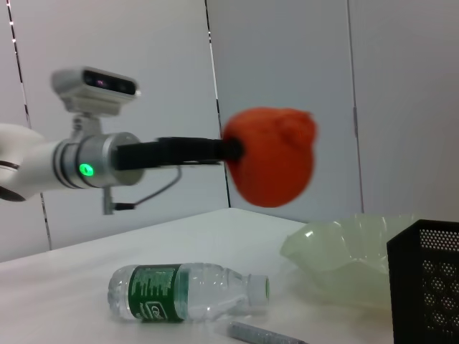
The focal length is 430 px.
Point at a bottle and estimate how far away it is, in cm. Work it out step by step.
Position in the image: (198, 292)
Endpoints: (107, 294), (268, 289)
Size in pixels = √((268 - 107)² + (294 - 289)²) = 161 px
True size ≈ 18.0 cm
Distance from the camera = focal length · true size / size in pixels = 430 · 18.0 / 161 = 48.1 cm
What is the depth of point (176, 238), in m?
0.831
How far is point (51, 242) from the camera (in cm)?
87.1
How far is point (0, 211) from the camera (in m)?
0.824
